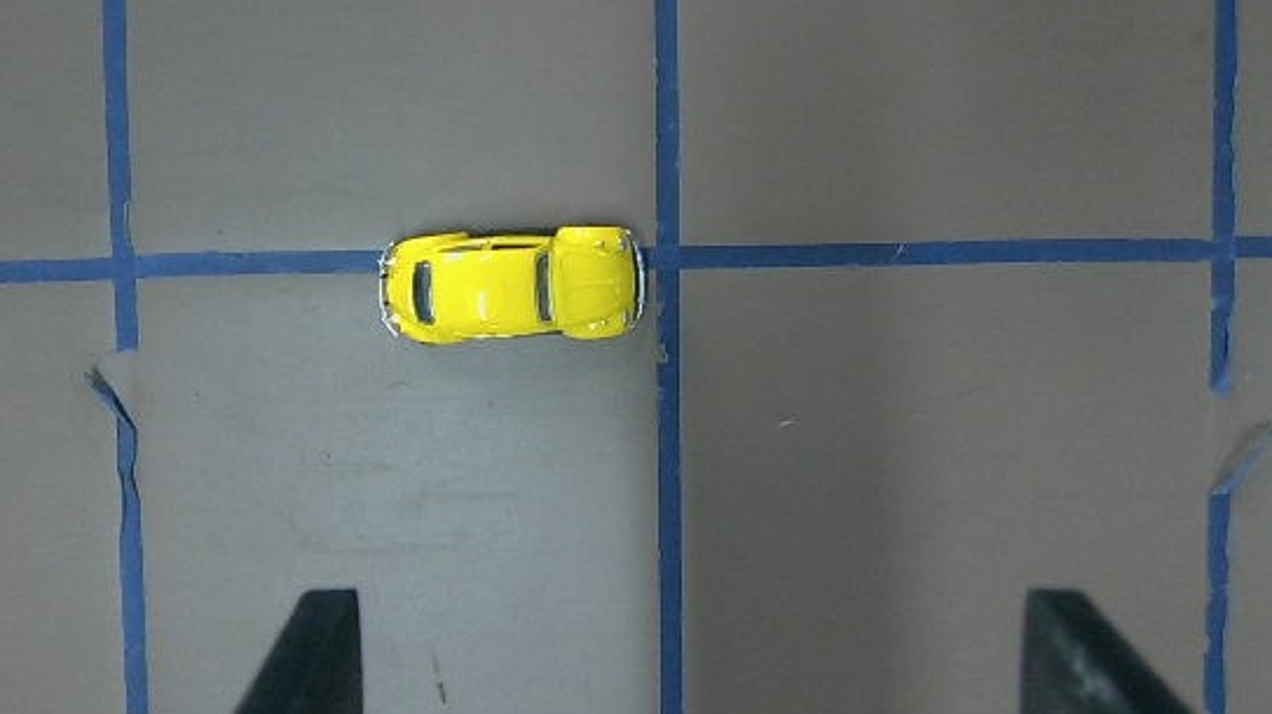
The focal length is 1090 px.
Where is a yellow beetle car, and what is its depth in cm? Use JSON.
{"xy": [460, 286], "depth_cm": 44.5}
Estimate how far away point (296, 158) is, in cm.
48.0
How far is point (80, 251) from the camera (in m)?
0.483
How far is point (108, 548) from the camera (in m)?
0.489
